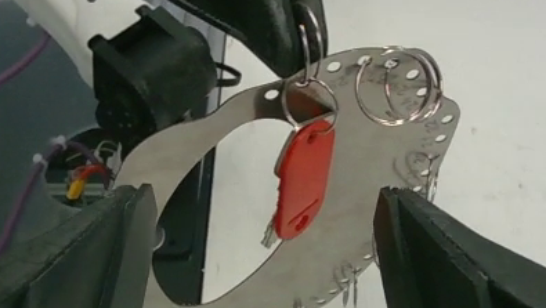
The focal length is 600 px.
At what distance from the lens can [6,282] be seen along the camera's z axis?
0.282ft

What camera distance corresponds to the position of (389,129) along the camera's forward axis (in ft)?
0.56

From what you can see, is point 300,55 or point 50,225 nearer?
point 300,55

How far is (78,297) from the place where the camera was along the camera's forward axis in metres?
0.10

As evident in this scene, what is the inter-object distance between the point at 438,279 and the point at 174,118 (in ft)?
1.16

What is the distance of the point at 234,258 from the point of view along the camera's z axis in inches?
18.95

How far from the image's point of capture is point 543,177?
53.1cm

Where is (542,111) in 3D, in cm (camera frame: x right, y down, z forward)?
(26.4, -4.2, 58.4)

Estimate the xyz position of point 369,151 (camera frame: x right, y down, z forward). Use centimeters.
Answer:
(2.8, -0.1, 17.4)

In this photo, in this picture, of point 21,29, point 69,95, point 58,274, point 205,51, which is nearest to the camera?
point 58,274

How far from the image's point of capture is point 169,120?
0.43m

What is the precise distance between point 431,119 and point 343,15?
0.54 m

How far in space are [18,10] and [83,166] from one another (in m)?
0.28

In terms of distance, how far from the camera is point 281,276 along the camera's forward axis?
0.682ft

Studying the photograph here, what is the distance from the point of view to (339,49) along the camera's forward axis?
64.5cm

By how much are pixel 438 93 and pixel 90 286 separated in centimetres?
10.9

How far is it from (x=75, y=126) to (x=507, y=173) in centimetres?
40.3

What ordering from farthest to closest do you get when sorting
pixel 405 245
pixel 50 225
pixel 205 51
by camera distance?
pixel 50 225
pixel 205 51
pixel 405 245

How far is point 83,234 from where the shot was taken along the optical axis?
0.11 m

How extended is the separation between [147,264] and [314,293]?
7.9 cm

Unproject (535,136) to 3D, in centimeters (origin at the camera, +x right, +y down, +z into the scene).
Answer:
(24.7, -1.7, 56.2)

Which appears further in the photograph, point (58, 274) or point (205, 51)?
point (205, 51)
